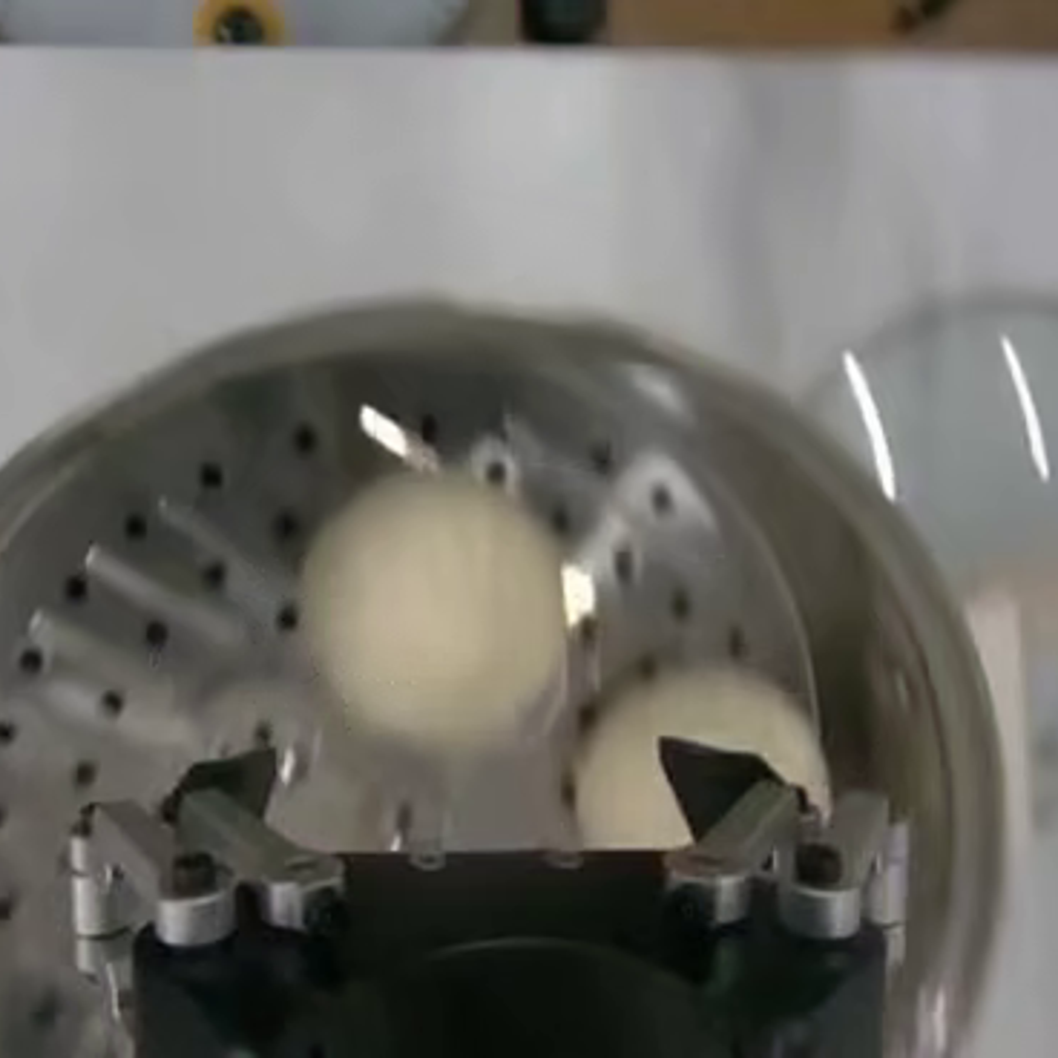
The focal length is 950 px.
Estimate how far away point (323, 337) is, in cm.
19.3
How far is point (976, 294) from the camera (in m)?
0.47
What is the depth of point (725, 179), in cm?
43.8
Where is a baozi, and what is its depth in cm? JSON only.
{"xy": [432, 610], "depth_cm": 24.1}
